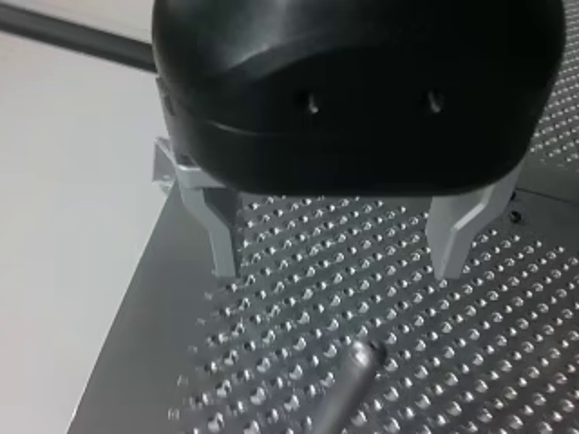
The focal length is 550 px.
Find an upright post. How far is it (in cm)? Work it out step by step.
Position in the image: (351, 375)
Endpoints: (335, 382), (363, 397)
Apparent span = sqrt((363 - 335)^2 + (397 - 382)^2) = 32 px
Actual span: about 1.0 cm
Distance = focal length * actual span / apparent span = 550 * 1.0 / 32 = 17.2 cm
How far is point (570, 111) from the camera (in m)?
0.647
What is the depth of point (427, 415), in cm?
33.2
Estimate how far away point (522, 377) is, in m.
0.368
